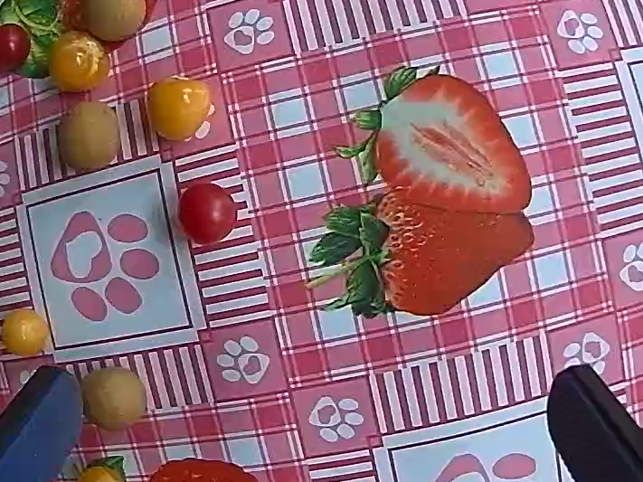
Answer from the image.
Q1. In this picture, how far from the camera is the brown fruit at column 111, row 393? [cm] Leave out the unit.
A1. 18.7

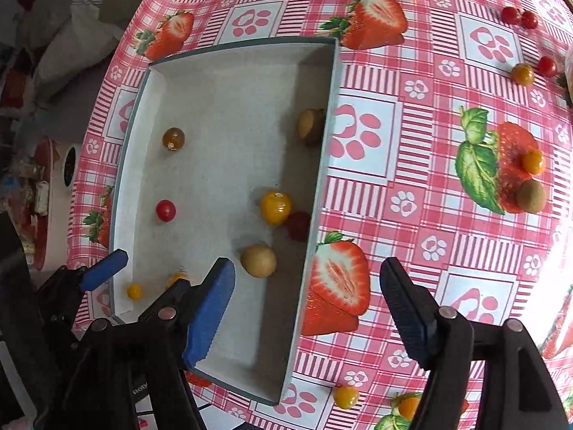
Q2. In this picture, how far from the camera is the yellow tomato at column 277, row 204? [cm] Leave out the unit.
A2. 17.5

